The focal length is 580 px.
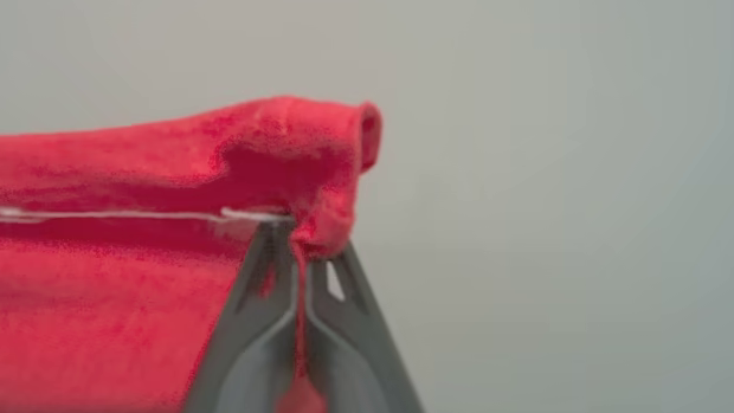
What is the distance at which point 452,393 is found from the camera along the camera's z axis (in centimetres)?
51.3

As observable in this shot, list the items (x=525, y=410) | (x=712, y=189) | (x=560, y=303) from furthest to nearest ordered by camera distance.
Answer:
(x=525, y=410)
(x=560, y=303)
(x=712, y=189)

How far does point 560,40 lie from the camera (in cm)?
34.1

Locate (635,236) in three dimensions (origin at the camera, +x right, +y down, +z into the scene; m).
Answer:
(0.176, 0.019, 0.414)

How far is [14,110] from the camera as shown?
38.3cm

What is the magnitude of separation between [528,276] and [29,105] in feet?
1.236

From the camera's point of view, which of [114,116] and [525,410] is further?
[525,410]

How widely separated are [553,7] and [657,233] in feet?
0.570

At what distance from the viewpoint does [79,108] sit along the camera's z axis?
37.9cm

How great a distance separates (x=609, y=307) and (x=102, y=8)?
0.406 metres

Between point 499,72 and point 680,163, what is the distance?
0.127m

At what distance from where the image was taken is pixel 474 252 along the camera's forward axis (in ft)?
1.408

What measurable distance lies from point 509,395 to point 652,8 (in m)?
0.321

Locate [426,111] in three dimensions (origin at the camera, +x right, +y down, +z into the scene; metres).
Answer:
(0.037, -0.059, 0.370)

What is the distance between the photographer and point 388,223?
418mm

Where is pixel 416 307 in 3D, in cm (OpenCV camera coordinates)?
(3.6, 7.6, 46.1)

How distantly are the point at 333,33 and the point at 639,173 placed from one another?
209 millimetres

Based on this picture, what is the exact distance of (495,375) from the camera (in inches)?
19.57

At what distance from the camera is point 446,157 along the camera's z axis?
15.26 inches

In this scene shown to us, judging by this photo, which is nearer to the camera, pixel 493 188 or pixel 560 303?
pixel 493 188

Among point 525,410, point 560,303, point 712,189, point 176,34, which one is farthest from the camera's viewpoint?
point 525,410

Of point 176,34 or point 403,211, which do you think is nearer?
point 176,34

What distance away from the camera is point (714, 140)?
0.372 metres
